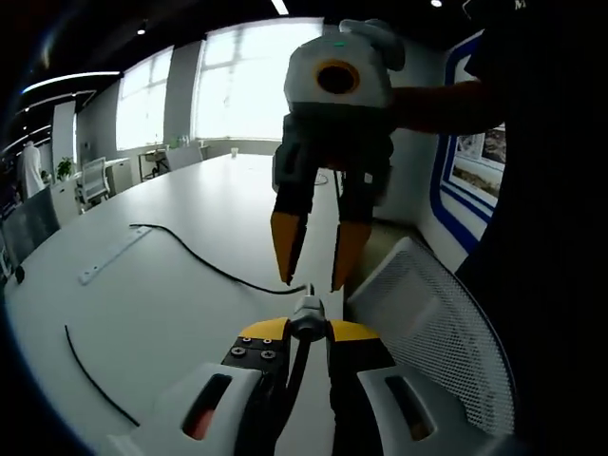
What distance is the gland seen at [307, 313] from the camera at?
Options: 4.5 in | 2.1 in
4.5 in
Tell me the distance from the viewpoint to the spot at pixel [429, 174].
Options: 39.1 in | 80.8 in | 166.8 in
80.8 in
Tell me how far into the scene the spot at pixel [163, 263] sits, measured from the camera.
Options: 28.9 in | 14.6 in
14.6 in
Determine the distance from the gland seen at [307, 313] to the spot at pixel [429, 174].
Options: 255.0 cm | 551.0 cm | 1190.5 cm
255.0 cm
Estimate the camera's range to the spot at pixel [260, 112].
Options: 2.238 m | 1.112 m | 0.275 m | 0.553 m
2.238 m
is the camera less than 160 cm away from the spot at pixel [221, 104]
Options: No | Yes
No
